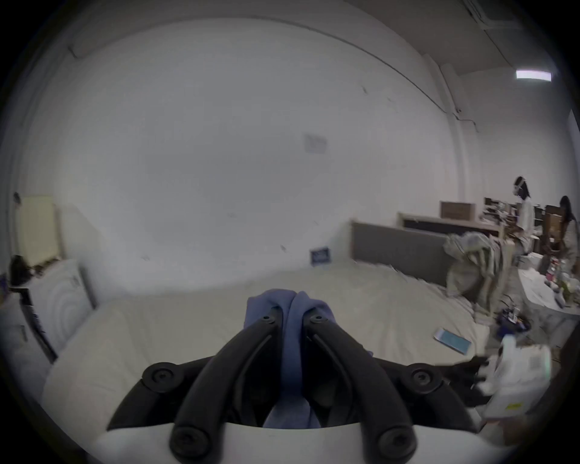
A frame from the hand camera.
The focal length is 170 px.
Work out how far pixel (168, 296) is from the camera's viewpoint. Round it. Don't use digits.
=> eighty-four centimetres
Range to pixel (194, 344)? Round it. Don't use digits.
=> fifty centimetres
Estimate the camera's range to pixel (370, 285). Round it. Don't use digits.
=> eighty-nine centimetres
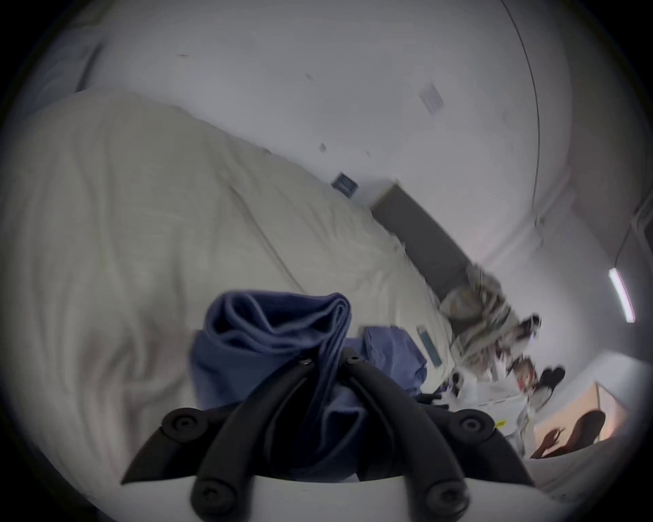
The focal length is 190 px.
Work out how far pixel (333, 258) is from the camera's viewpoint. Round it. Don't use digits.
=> fifty-four centimetres
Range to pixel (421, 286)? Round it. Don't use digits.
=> eighty-six centimetres
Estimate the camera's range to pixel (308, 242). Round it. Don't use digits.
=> fifty-one centimetres
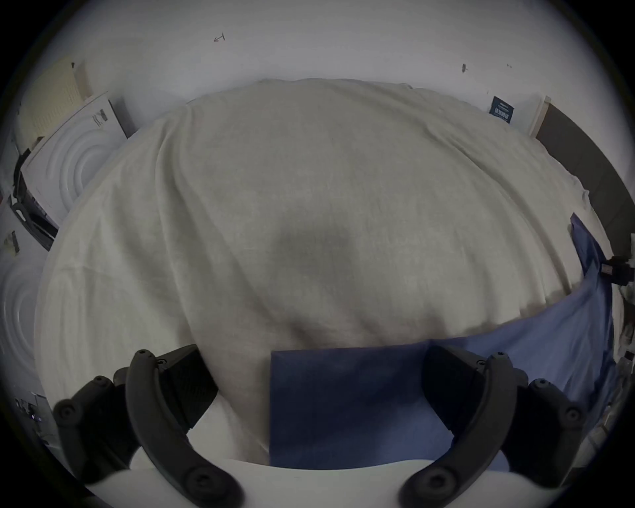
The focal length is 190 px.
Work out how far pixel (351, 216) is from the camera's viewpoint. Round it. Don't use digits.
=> twelve centimetres
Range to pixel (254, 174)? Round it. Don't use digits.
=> fourteen centimetres
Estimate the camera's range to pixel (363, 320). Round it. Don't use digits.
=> nine centimetres
